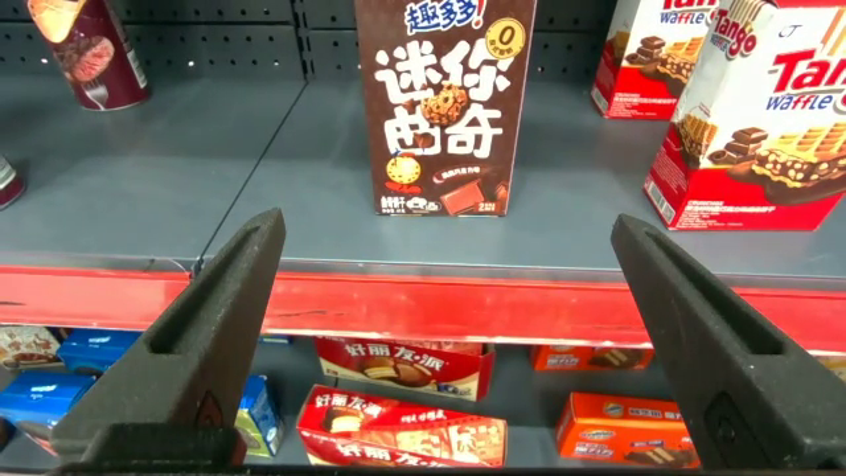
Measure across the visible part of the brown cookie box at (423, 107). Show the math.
True span ≈ 7.8 cm
Endpoints: (366, 107), (520, 107)
Span in the image = 520 - 366 = 154 px
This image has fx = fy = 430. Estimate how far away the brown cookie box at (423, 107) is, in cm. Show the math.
Distance from the camera = focal length * true span / span in the image = 430 * 7.8 / 154 = 21.8 cm
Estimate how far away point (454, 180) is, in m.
0.250
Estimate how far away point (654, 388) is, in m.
0.578
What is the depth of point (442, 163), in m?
0.242
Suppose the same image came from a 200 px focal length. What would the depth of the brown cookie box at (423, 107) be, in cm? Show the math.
Distance from the camera = focal length * true span / span in the image = 200 * 7.8 / 154 = 10.1 cm
